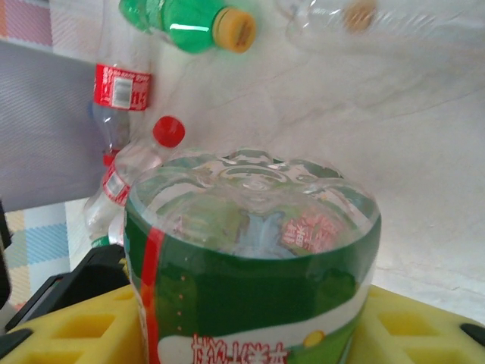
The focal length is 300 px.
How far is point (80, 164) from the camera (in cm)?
38.4
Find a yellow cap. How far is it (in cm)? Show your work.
Pixel: (235, 26)
Endpoints: (214, 23), (254, 37)
Size in the image = √((254 − 214)² + (37 − 23)²) = 42 px
True size ≈ 3.3 cm
Distance from the camera = focal length × true size / size in the image = 300 × 3.3 / 42 = 23.6 cm
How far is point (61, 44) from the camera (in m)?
0.621
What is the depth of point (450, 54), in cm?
15.8
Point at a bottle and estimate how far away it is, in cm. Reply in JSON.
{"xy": [198, 26], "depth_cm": 23.6}
